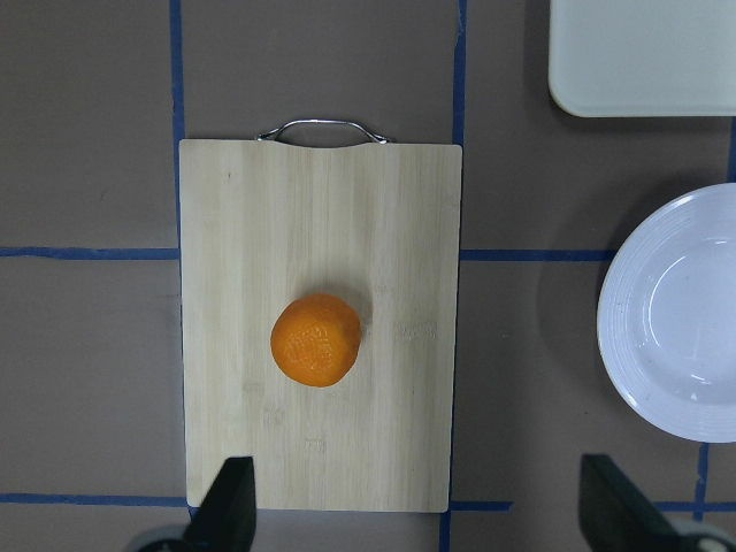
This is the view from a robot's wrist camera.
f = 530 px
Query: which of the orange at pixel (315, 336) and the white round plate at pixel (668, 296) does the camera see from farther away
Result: white round plate
